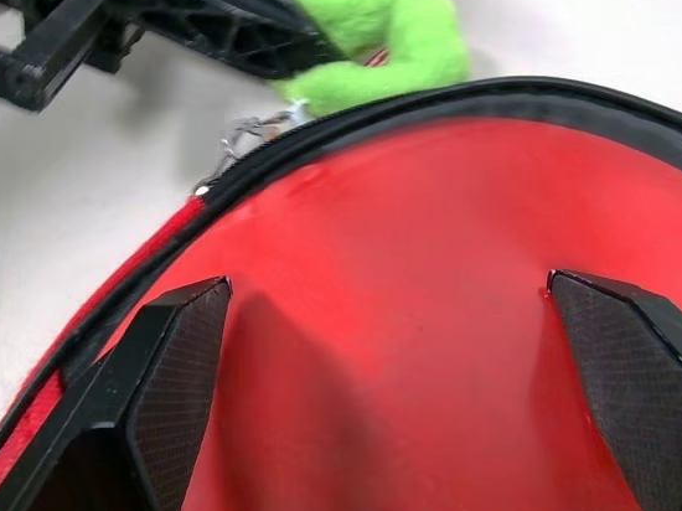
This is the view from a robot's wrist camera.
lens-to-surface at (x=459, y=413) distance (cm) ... 9.3
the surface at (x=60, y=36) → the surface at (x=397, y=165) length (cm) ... 9.5
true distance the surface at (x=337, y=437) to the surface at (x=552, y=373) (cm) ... 4.3
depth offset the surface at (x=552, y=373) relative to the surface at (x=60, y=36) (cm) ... -3.2
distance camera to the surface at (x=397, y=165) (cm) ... 12.0
